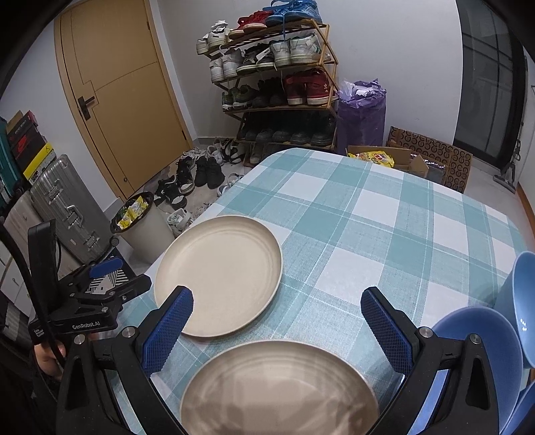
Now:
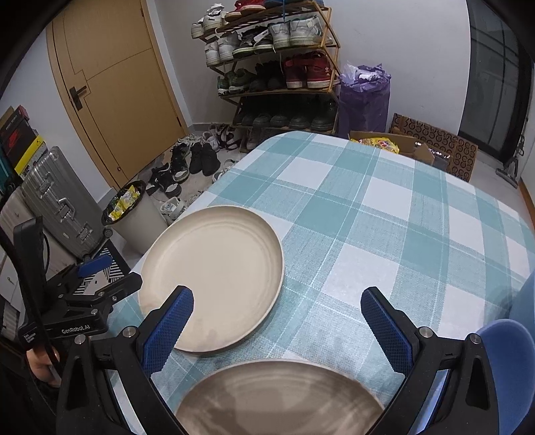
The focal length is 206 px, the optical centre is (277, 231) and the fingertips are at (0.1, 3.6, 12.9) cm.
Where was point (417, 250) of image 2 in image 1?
[402, 252]
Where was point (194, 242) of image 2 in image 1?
[205, 246]
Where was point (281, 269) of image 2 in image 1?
[279, 269]
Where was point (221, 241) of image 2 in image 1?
[228, 246]
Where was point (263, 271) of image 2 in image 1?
[264, 270]
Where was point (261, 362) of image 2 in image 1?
[262, 342]
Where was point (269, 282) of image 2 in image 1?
[269, 279]
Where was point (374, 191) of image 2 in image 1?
[364, 202]
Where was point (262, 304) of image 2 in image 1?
[263, 297]
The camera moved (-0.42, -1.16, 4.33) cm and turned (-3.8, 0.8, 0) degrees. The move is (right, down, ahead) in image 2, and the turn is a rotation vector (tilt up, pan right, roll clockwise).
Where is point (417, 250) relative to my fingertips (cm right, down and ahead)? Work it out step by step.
Same point in image 1: (402, 252)
Lens distortion: too large to triangulate
Depth ≈ 22.3 cm
Right of the camera ≈ 18.4 cm
Down from the camera ≈ 2.5 cm
Offset = (right, down, depth) − fingertips = (18.4, 2.5, 22.3) − (0.1, 3.6, 12.9) = (18.3, -1.1, 9.4) cm
Would the fingertips close on that exact spot? no
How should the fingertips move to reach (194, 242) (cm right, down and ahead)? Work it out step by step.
Same point in image 1: (205, 246)
Lens distortion: too large to triangulate
Depth ≈ 27.5 cm
Right of the camera ≈ -11.7 cm
Down from the camera ≈ 1.5 cm
Offset = (right, down, depth) − fingertips = (-11.7, 1.5, 27.5) − (0.1, 3.6, 12.9) = (-11.8, -2.1, 14.6) cm
Would the fingertips close on that exact spot? no
